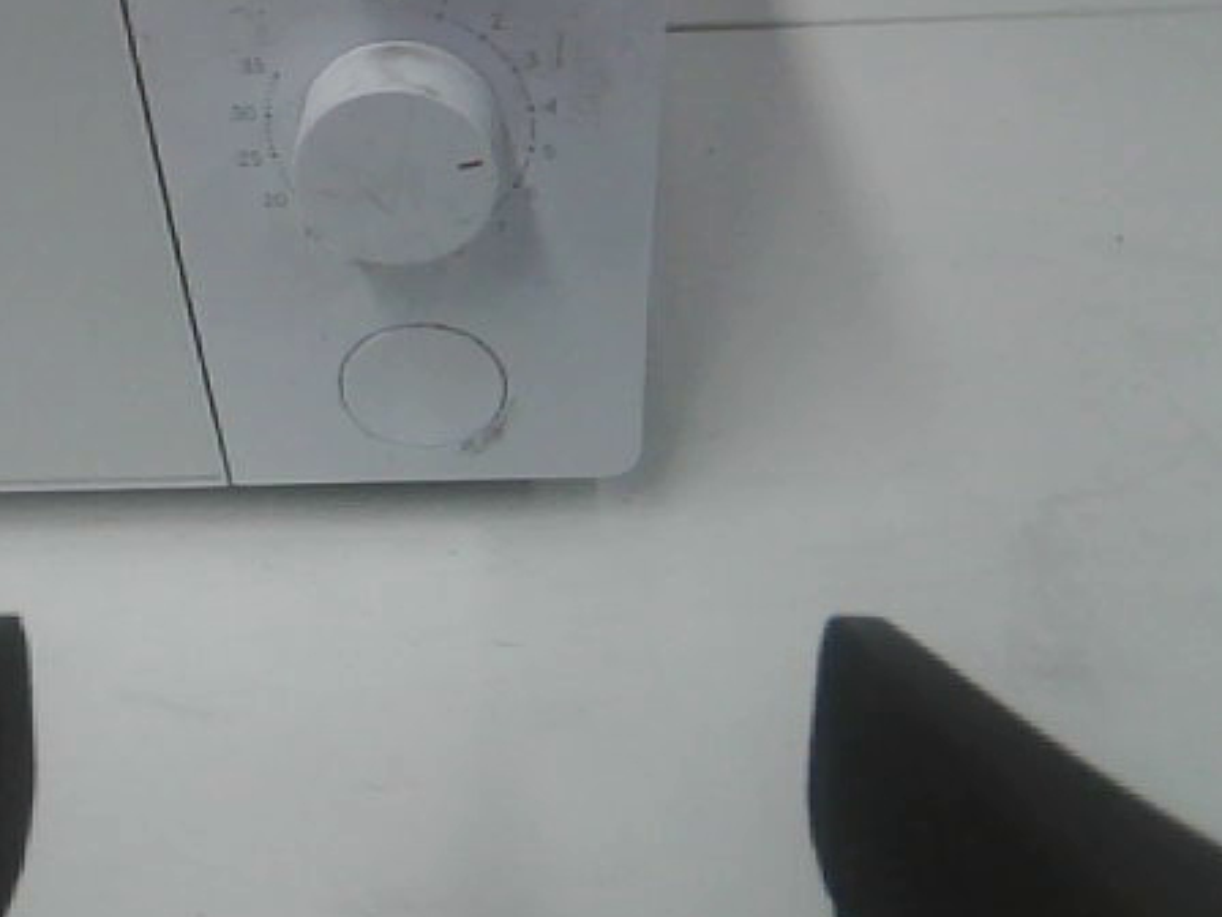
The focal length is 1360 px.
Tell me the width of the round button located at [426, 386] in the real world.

3.5 cm.

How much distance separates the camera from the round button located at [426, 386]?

28.8 cm.

